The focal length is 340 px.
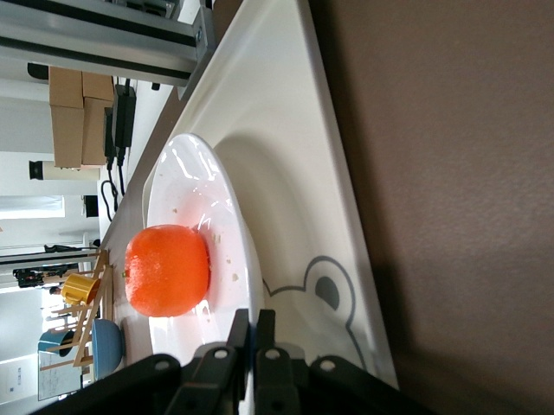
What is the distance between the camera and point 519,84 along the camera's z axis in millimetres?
90

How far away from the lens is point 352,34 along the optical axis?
0.140m

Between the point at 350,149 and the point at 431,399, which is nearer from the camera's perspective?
the point at 431,399

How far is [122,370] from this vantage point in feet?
0.351

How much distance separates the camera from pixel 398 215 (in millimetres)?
123

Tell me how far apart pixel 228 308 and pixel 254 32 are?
0.179 meters

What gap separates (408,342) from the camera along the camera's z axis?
121 mm

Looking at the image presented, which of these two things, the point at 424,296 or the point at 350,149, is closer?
the point at 424,296

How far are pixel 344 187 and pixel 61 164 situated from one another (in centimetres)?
97.7

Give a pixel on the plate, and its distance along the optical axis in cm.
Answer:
(185, 185), 25.1 cm

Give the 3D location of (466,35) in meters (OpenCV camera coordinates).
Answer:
(0.057, -0.053, 0.101)

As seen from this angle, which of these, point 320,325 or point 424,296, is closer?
point 424,296

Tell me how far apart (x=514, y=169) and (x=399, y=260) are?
4.8 cm

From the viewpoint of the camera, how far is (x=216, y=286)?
0.795 feet

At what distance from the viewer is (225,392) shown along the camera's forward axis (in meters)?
0.097

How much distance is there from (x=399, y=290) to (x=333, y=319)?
1.50 inches

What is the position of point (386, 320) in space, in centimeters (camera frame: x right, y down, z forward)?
(4.1, 4.3, 12.9)

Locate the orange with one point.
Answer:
[167, 269]

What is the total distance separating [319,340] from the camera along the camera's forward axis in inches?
6.24
